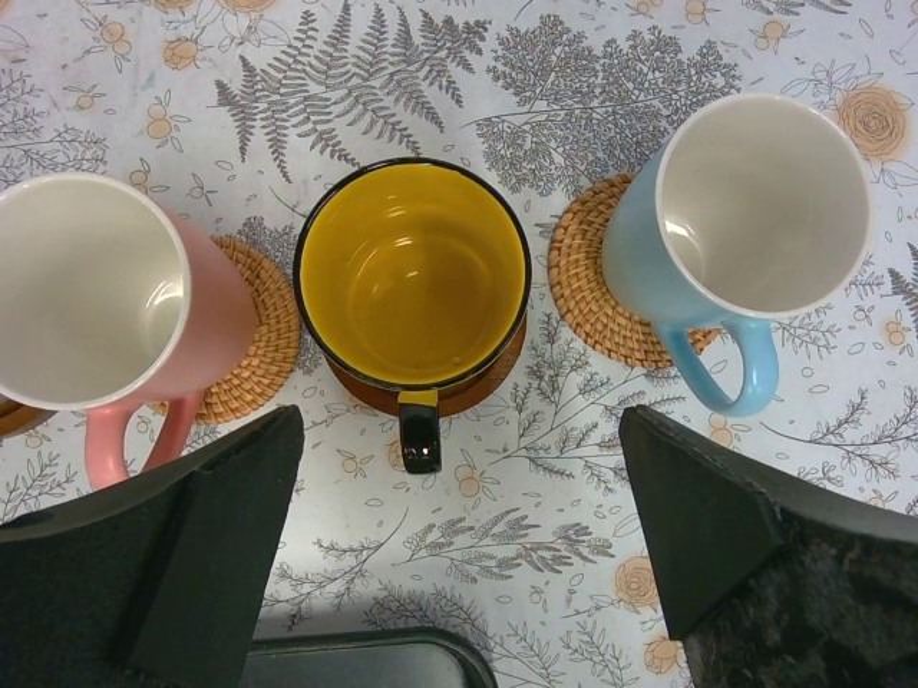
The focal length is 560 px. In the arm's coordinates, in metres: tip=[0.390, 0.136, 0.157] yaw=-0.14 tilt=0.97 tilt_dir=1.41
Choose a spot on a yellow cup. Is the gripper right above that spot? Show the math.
Yellow cup: pixel (412, 265)
Spot straight below the gripper: (457, 412)
Error right in the image ≈ -0.023 m
Error up in the image ≈ 0.077 m
Image right, in the arm's axes = (cos(yaw), sin(yaw)) = (cos(-0.14), sin(-0.14)) = (0.990, -0.140)
Image up, in the arm's axes = (-sin(yaw), cos(yaw)) = (0.140, 0.990)
Move = error right × image right + error up × image up = -0.023 × (0.990, -0.140) + 0.077 × (0.140, 0.990) = (-0.012, 0.079) m
Target = tip + move = (0.390, 0.136) + (-0.012, 0.079) = (0.378, 0.215) m
Distance to move = √((-0.012)² + 0.079²) = 0.080 m
Lined up (within 0.02 m)? 0.080 ≥ 0.02, so no
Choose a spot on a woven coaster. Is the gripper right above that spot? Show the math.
Woven coaster: pixel (597, 318)
Spot straight below the gripper: (457, 412)
Error right in the image ≈ 0.075 m
Error up in the image ≈ 0.049 m
Image right, in the arm's axes = (cos(yaw), sin(yaw)) = (cos(-0.14), sin(-0.14)) = (0.990, -0.140)
Image up, in the arm's axes = (-sin(yaw), cos(yaw)) = (0.140, 0.990)
Move = error right × image right + error up × image up = 0.075 × (0.990, -0.140) + 0.049 × (0.140, 0.990) = (0.081, 0.038) m
Target = tip + move = (0.390, 0.136) + (0.081, 0.038) = (0.471, 0.174) m
Distance to move = √(0.081² + 0.038²) = 0.089 m
Lined up (within 0.02 m)? 0.089 ≥ 0.02, so no
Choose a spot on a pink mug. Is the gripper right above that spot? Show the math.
Pink mug: pixel (129, 314)
Spot straight below the gripper: (457, 412)
Error right in the image ≈ -0.160 m
Error up in the image ≈ 0.048 m
Image right, in the arm's axes = (cos(yaw), sin(yaw)) = (cos(-0.14), sin(-0.14)) = (0.990, -0.140)
Image up, in the arm's axes = (-sin(yaw), cos(yaw)) = (0.140, 0.990)
Move = error right × image right + error up × image up = -0.160 × (0.990, -0.140) + 0.048 × (0.140, 0.990) = (-0.152, 0.070) m
Target = tip + move = (0.390, 0.136) + (-0.152, 0.070) = (0.238, 0.206) m
Distance to move = √((-0.152)² + 0.070²) = 0.167 m
Lined up (within 0.02 m)? 0.167 ≥ 0.02, so no
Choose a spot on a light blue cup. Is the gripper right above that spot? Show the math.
Light blue cup: pixel (740, 225)
Spot straight below the gripper: (457, 412)
Error right in the image ≈ 0.133 m
Error up in the image ≈ 0.086 m
Image right, in the arm's axes = (cos(yaw), sin(yaw)) = (cos(-0.14), sin(-0.14)) = (0.990, -0.140)
Image up, in the arm's axes = (-sin(yaw), cos(yaw)) = (0.140, 0.990)
Move = error right × image right + error up × image up = 0.133 × (0.990, -0.140) + 0.086 × (0.140, 0.990) = (0.144, 0.067) m
Target = tip + move = (0.390, 0.136) + (0.144, 0.067) = (0.534, 0.203) m
Distance to move = √(0.144² + 0.067²) = 0.159 m
Lined up (within 0.02 m)? 0.159 ≥ 0.02, so no
